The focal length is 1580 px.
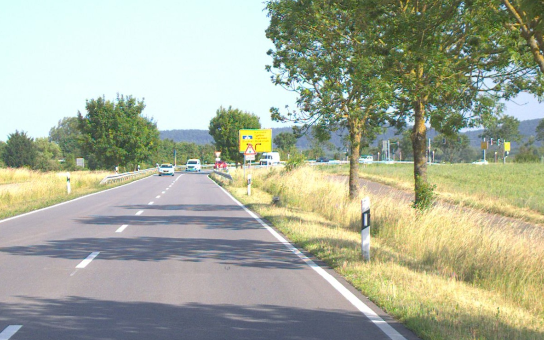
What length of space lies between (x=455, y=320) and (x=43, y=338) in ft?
12.7

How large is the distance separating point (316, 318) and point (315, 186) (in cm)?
5155

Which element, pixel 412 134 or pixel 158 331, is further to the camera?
pixel 412 134

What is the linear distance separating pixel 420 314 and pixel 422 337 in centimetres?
145

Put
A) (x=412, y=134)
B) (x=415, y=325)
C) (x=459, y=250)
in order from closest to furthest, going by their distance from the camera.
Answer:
(x=415, y=325) < (x=459, y=250) < (x=412, y=134)

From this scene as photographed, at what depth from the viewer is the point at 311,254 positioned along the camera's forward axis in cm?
2580

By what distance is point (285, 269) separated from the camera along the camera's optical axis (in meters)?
22.2

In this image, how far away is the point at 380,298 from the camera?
1759 centimetres

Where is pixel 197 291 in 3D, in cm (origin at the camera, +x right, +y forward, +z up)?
(-86, 1819, -140)

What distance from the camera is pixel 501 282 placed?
2228cm

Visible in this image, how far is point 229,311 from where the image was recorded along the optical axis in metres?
16.0

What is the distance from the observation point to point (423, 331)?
1420cm

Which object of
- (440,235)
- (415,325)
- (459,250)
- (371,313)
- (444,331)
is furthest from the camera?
(440,235)

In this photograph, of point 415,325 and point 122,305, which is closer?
point 415,325

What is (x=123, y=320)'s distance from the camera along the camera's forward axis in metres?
15.0

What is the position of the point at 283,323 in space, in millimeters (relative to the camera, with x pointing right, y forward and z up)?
(104, 14908, -1440)

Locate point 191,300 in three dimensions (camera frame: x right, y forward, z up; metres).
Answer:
(-0.88, 17.17, -1.41)

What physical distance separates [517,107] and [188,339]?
2595cm

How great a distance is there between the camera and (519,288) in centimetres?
2145

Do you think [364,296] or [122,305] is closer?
[122,305]

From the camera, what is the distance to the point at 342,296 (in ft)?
58.4

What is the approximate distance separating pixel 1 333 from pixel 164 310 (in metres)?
2.56

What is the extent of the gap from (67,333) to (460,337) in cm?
345
